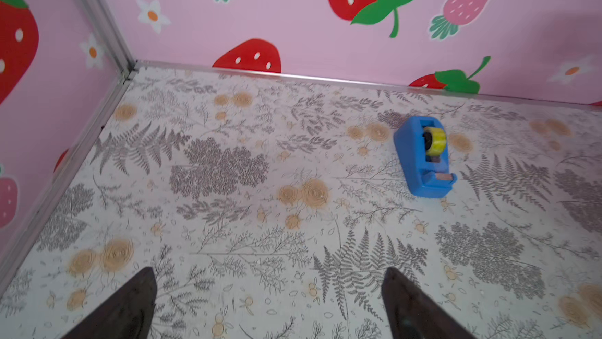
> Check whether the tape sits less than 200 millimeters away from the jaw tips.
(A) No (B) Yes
(A) No
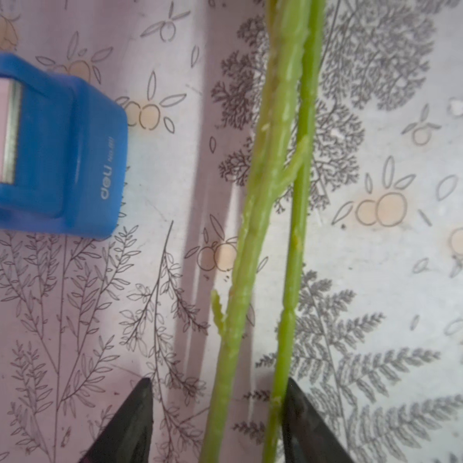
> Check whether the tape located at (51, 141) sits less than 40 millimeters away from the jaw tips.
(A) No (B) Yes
(A) No
